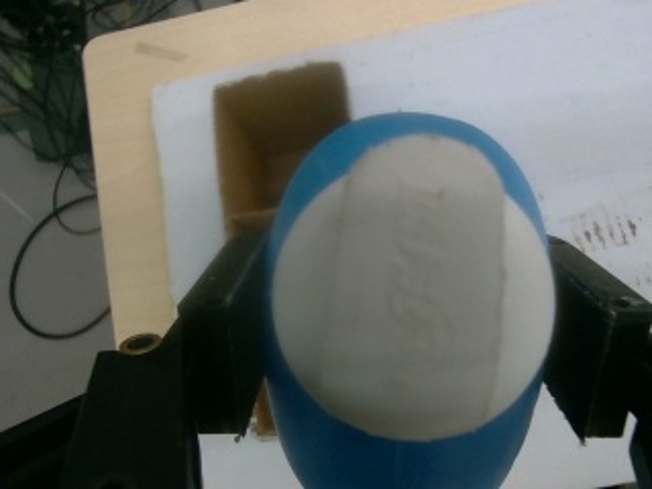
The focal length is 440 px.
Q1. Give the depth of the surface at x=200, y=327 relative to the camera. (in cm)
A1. 7

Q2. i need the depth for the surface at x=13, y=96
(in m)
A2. 1.30

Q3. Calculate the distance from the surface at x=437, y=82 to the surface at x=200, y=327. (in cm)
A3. 46

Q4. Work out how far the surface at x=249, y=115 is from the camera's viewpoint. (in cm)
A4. 38

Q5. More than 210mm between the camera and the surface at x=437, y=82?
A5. Yes.

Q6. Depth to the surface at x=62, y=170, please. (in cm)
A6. 131

